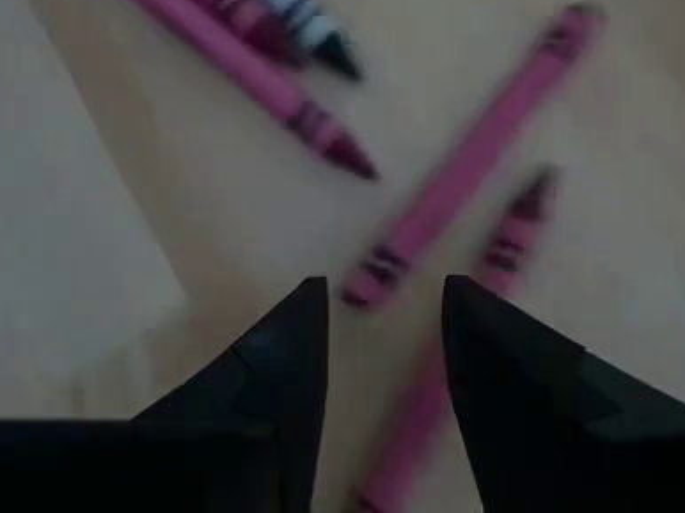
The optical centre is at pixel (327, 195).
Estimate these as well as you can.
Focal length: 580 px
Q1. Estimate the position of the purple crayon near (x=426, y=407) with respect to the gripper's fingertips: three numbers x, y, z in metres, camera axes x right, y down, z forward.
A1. [0.010, 0.027, 0.014]

